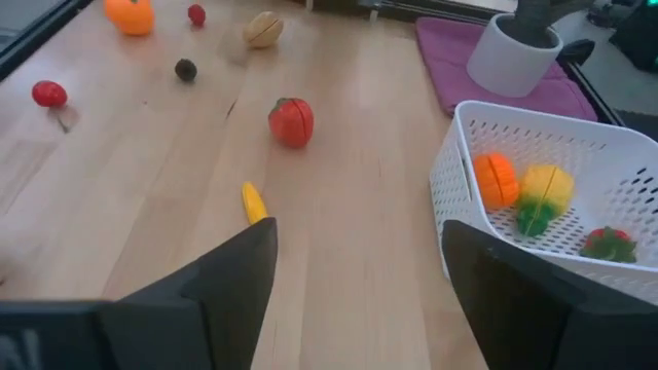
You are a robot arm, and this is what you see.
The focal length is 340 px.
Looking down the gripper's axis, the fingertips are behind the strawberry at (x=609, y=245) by 16.5 cm.
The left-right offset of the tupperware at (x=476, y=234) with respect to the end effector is 3.1 cm right.
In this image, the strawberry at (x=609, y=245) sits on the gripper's right.
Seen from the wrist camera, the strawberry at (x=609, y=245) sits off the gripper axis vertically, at 10.2 cm down.
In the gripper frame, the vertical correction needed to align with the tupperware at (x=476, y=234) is 1.0 cm up.
